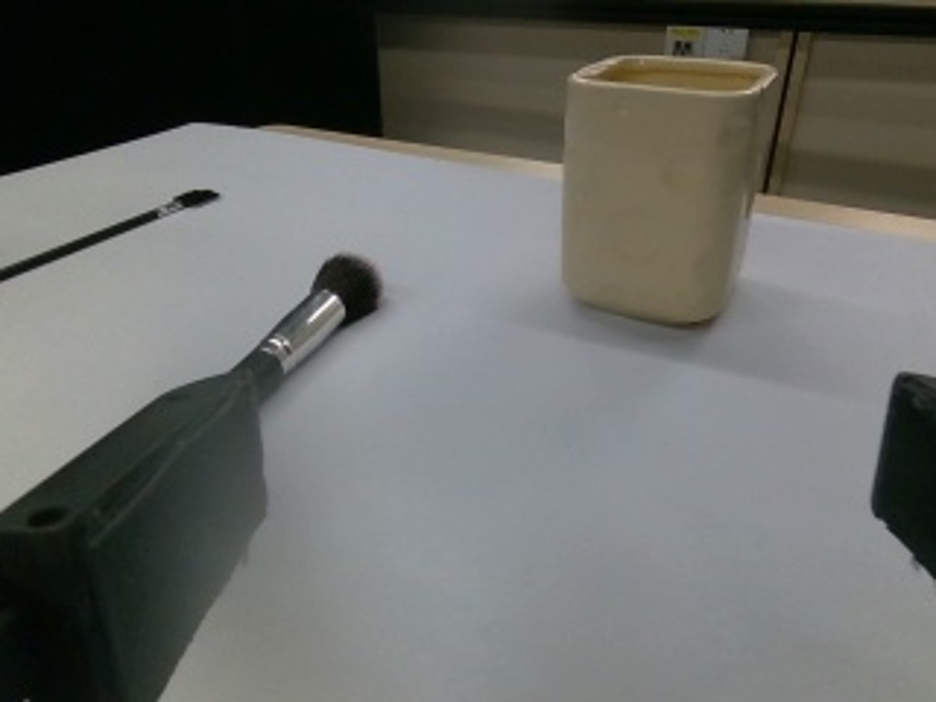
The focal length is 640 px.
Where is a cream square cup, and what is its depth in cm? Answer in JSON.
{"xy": [668, 182], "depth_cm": 26.7}
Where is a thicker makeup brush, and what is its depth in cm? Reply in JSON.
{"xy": [302, 326], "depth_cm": 28.6}
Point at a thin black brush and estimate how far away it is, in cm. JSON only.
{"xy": [97, 238], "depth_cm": 41.7}
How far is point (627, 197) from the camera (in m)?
0.28
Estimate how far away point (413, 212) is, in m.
0.44
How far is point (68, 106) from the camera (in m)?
1.10
